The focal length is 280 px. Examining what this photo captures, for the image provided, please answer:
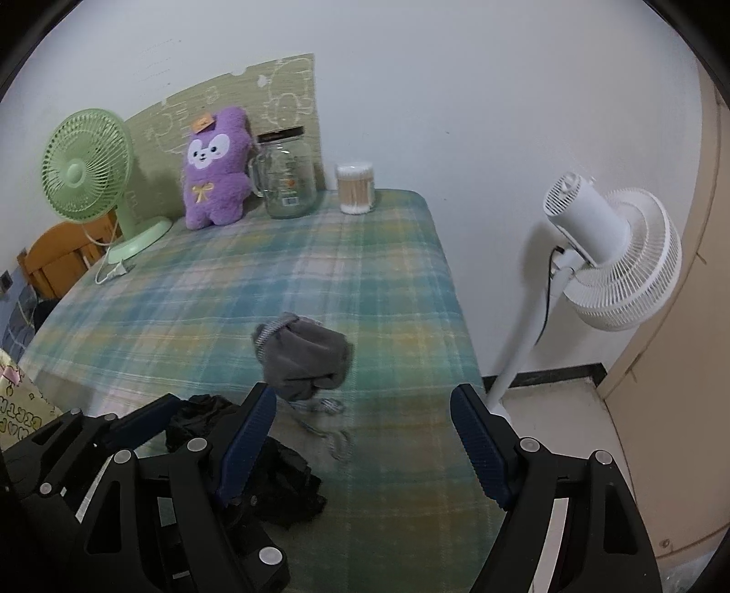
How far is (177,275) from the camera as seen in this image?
0.32m

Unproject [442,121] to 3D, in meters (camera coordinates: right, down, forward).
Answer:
(0.141, -0.339, 0.394)

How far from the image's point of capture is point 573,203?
30.1 centimetres

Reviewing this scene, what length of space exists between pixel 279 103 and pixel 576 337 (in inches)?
41.79

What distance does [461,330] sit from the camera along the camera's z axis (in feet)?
0.71

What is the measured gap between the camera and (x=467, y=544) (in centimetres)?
10.0

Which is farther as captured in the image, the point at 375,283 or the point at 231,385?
the point at 375,283

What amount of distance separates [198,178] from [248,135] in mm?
113

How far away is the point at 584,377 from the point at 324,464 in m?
1.27

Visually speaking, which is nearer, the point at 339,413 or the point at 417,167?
the point at 339,413

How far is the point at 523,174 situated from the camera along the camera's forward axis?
1.445ft

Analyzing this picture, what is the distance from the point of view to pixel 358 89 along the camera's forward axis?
364 mm

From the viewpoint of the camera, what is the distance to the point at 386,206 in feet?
1.37

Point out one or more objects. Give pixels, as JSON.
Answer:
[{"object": "wooden chair", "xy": [59, 260]}, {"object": "white floor fan", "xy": [607, 255]}]

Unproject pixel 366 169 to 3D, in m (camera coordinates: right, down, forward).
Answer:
(0.006, -0.206, 0.363)

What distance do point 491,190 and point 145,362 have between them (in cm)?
60.3

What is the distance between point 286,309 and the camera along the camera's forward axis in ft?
0.80

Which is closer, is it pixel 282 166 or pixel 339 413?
pixel 339 413
